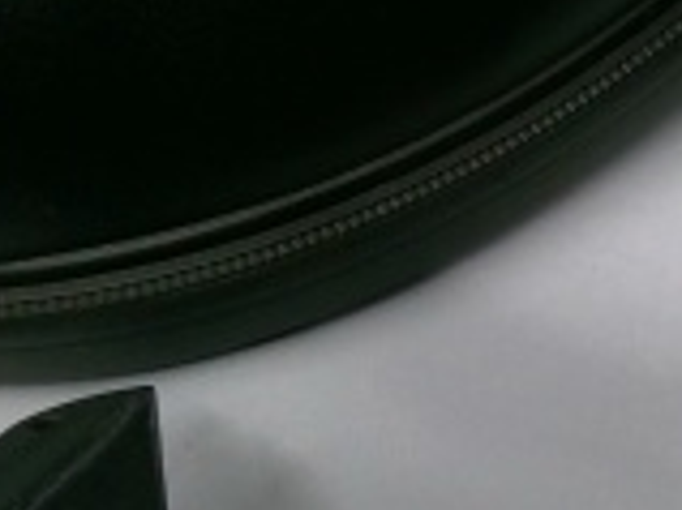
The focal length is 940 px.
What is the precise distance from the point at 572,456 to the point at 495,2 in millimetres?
48

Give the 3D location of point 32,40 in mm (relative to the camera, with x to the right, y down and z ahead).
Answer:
(-27, -19, 91)

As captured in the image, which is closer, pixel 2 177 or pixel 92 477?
pixel 92 477

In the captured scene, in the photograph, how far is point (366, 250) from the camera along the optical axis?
0.335 feet

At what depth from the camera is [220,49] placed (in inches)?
3.65

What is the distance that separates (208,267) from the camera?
97 millimetres

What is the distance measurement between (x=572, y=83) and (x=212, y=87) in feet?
0.12

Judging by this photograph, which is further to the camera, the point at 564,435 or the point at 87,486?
the point at 564,435

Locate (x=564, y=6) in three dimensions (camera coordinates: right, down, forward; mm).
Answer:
(23, -26, 97)

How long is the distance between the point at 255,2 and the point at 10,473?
47 mm

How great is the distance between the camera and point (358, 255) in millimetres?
102

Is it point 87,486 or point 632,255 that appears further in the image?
point 632,255

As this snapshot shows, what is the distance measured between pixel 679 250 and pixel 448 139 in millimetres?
34

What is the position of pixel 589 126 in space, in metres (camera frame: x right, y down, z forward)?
(0.028, -0.015, 0.104)

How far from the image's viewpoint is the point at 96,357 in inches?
4.22

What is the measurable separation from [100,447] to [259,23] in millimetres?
42

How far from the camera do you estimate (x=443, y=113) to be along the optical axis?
0.319 feet

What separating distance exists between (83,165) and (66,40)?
0.037 feet

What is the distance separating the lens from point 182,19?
92 millimetres

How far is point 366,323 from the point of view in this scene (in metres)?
0.11

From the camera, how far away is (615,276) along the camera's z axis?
11.0 cm
